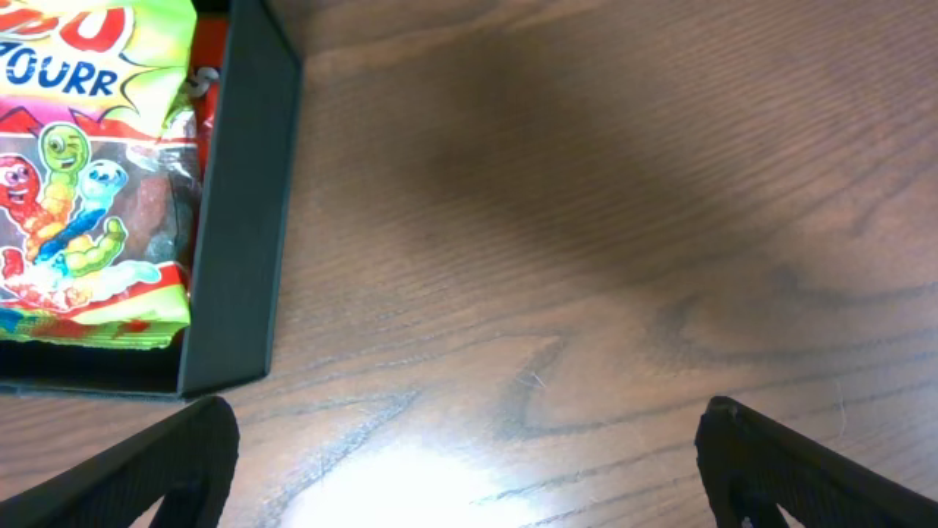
Query: If you want to line up with the Haribo bag at pixel (98,159), is it a left or a right move?
Result: I'd say left.
Query: In the wrist-mounted camera's picture, how far above or below the tool's aim does the Haribo bag at pixel (98,159) appear? I need it in cm.
Result: Move 3.2 cm up.
Query: How far does the hand have to reach forward to get level with the Haribo bag at pixel (98,159)? I need it in cm.
Result: The Haribo bag at pixel (98,159): 10.7 cm.
